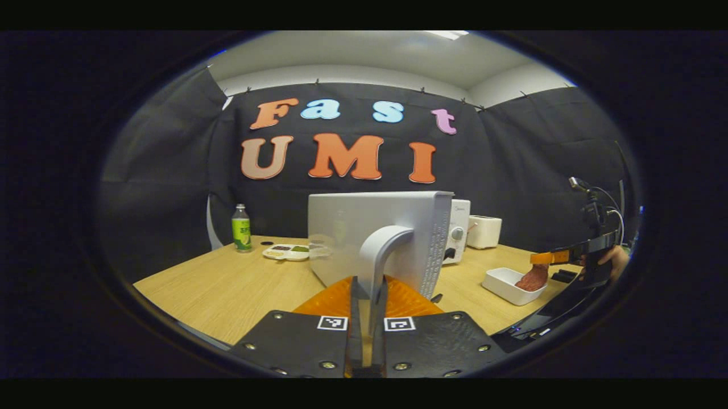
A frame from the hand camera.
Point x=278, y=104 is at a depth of 90.3 centimetres.
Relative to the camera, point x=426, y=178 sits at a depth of 86.1 centimetres.
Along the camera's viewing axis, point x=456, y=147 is 86.1 centimetres out.
